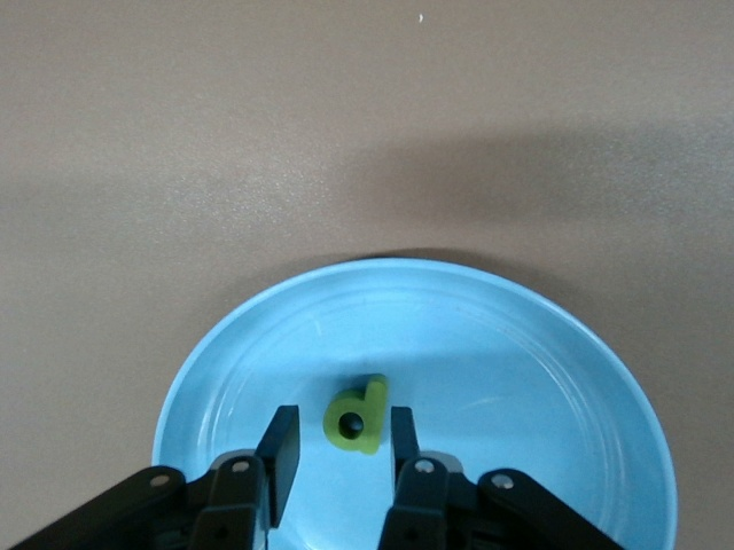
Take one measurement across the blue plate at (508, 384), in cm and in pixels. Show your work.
Actual size ≈ 17.5 cm
Opposite edges: (164, 404), (648, 404)
Size in pixels = 648 − 164 = 484 px
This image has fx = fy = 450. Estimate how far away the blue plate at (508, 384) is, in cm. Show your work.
Distance from the camera = focal length × actual size ÷ size in pixels = 450 × 17.5 ÷ 484 = 16.3 cm
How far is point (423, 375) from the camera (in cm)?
17.9
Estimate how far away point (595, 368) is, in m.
0.155
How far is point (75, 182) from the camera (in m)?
0.185
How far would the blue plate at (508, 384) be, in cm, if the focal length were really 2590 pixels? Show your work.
Distance from the camera = focal length × actual size ÷ size in pixels = 2590 × 17.5 ÷ 484 = 93.6 cm
